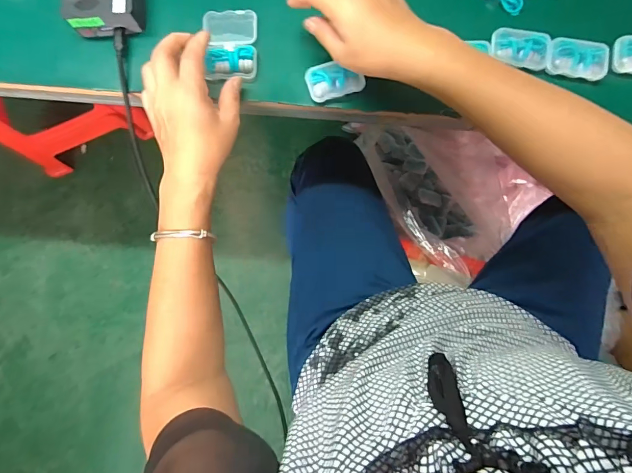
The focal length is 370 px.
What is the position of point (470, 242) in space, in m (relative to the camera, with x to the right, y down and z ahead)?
(0.299, 0.010, 0.735)

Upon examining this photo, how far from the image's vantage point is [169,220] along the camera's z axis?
0.33m

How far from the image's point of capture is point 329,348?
0.44 m

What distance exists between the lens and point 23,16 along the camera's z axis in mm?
398

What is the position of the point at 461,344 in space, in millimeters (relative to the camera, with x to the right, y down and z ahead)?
(133, 97, 352)

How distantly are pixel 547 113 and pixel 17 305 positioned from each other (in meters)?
1.40

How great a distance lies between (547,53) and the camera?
1.210 feet

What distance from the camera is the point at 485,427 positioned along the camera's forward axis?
258mm

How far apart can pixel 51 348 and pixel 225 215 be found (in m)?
0.64

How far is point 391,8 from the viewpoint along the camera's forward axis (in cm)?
28.1

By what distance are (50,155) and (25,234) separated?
10.44 inches

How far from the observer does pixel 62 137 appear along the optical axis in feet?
3.32

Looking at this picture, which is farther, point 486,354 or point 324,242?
point 324,242

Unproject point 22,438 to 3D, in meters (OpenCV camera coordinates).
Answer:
(-0.834, 0.569, 1.069)

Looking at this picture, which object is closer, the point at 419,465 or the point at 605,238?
the point at 419,465

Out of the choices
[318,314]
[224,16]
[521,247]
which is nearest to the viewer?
[224,16]

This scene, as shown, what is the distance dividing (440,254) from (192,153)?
425 millimetres

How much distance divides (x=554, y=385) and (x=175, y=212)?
1.055 feet

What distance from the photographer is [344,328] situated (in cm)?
44.8

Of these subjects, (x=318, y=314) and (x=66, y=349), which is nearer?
(x=318, y=314)

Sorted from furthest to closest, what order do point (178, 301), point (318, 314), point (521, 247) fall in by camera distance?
point (521, 247) > point (318, 314) > point (178, 301)

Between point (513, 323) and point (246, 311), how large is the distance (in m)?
0.78

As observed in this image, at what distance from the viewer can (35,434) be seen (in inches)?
42.70
